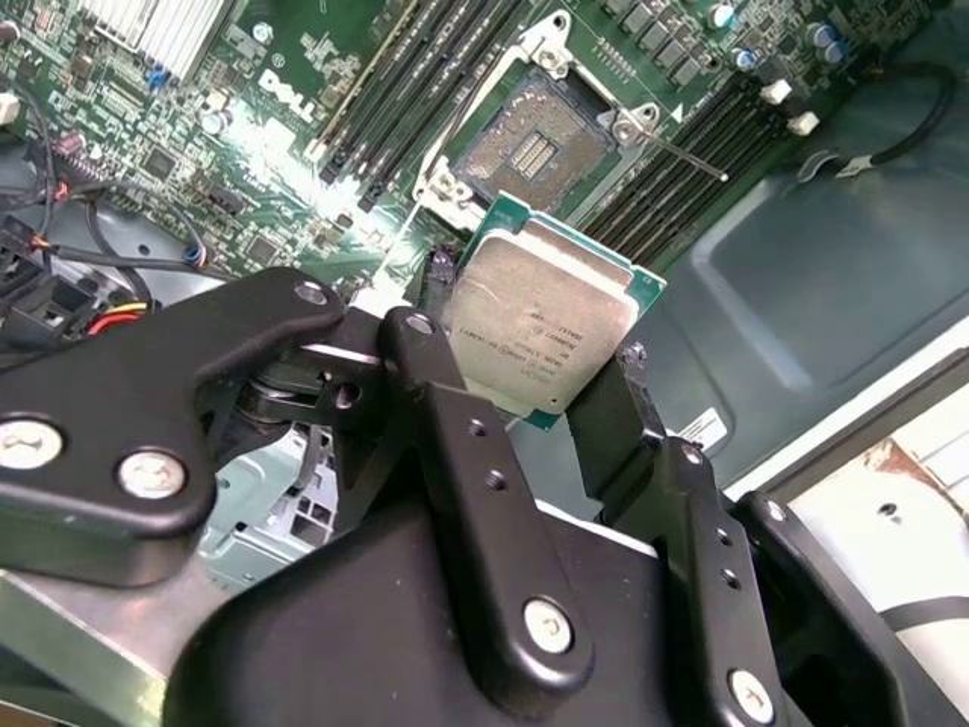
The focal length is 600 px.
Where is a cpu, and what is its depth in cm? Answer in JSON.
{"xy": [545, 321], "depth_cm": 14.5}
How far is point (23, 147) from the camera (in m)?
0.273
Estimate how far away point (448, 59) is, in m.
0.253
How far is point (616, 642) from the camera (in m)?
0.075
